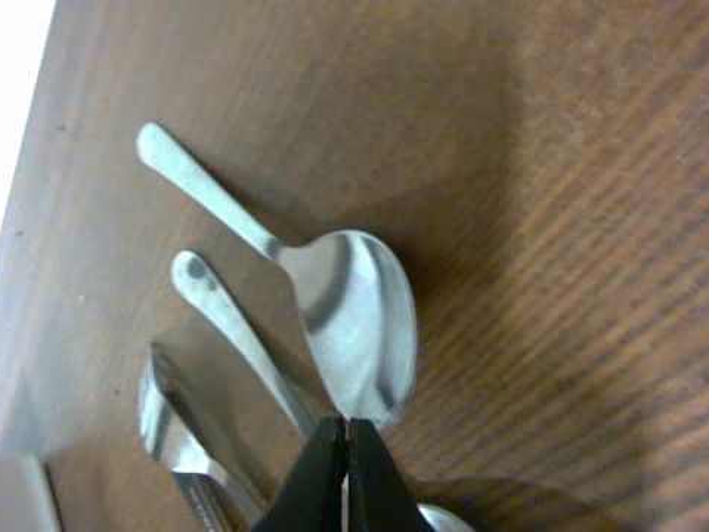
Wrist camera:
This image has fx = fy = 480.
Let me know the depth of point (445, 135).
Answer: 12.0 cm
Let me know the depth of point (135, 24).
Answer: 23.1 cm
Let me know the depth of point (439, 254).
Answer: 12.0 cm
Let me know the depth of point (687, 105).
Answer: 8.7 cm
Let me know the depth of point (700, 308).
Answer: 8.6 cm
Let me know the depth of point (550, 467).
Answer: 10.2 cm
